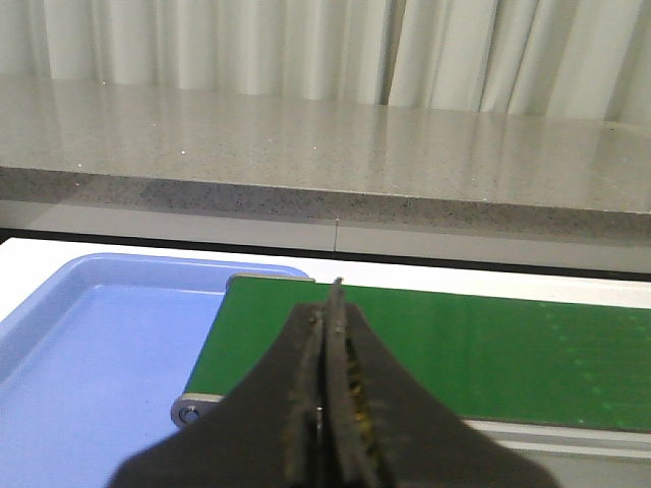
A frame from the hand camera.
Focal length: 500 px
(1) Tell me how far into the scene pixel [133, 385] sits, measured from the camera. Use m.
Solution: That's 0.412 m.
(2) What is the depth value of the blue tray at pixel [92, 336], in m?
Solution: The blue tray at pixel [92, 336] sits about 0.467 m away.
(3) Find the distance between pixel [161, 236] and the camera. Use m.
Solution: Its depth is about 0.646 m.
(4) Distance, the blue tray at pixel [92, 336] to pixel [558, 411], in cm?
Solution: Best guess: 39.5 cm.
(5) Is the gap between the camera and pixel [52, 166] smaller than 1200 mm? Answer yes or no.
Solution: yes
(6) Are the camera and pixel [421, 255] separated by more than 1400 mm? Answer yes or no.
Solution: no
